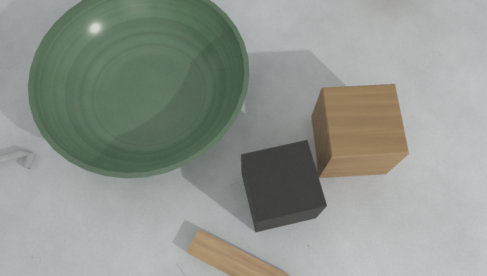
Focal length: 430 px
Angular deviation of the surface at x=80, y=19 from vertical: 28 degrees
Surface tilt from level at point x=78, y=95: 39 degrees
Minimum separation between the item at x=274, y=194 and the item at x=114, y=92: 0.6in
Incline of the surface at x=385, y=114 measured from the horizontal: 0 degrees
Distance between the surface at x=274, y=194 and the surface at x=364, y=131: 2.3in
